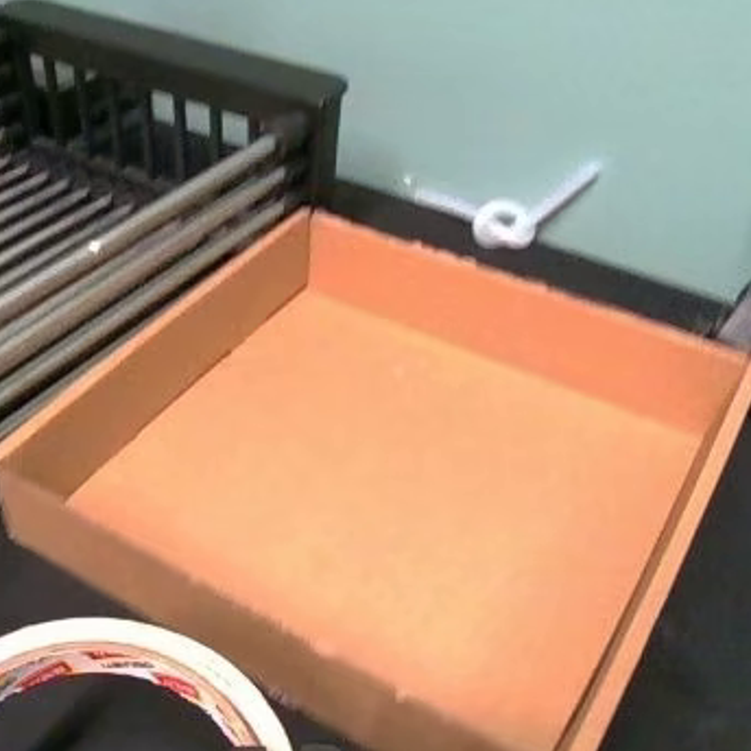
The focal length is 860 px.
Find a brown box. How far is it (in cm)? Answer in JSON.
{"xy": [411, 477], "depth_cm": 32.5}
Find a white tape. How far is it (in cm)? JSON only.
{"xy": [38, 656], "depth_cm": 19.1}
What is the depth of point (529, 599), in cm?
28.5
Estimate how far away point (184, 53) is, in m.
0.398
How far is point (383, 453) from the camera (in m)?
0.334
